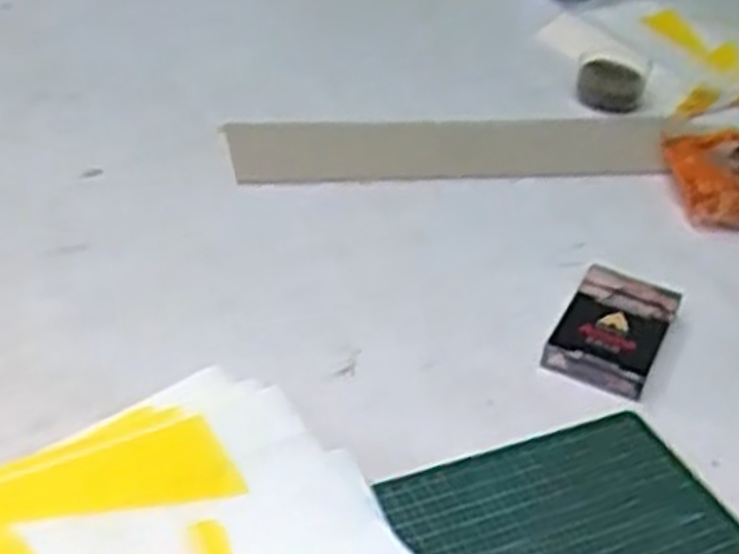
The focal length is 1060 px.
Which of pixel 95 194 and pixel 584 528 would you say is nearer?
pixel 584 528

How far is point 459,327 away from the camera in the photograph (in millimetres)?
655

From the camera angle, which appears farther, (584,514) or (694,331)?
(694,331)

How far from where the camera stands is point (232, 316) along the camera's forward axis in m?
0.655

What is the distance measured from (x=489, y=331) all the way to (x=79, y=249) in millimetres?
272

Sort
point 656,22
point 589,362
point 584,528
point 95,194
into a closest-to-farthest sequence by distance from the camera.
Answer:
point 584,528, point 589,362, point 95,194, point 656,22

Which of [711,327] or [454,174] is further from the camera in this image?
[454,174]

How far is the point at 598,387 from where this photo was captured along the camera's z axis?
0.613 m

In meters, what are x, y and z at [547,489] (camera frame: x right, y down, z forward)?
(0.093, 0.110, 0.547)

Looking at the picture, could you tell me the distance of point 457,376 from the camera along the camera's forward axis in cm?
62.2

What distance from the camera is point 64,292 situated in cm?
66.2

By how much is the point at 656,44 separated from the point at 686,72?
5.3cm

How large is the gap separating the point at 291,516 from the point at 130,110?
0.532 metres

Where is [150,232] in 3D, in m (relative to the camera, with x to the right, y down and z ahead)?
(-0.146, -0.030, 0.714)

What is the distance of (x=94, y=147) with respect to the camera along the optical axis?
2.664 feet

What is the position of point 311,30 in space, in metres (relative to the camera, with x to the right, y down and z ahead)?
(-0.056, -0.236, 1.021)

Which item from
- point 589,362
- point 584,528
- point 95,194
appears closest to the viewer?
point 584,528

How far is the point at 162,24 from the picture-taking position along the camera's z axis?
39.97 inches

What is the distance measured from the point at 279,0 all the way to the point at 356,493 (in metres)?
0.689

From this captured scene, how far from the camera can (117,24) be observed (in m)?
1.023

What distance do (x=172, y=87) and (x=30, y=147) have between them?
0.154 m

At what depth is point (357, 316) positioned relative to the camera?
66.3 cm

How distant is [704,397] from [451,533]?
196 millimetres
